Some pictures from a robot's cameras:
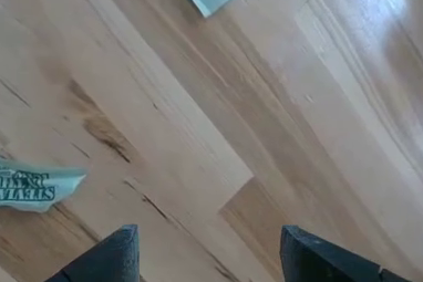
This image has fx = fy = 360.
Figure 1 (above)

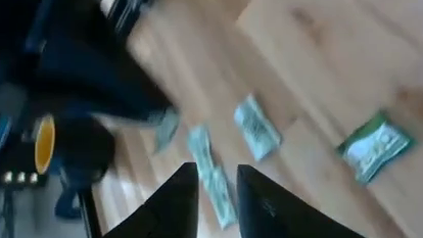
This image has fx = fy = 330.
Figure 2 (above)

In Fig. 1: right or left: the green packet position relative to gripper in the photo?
left

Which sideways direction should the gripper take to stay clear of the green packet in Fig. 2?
left

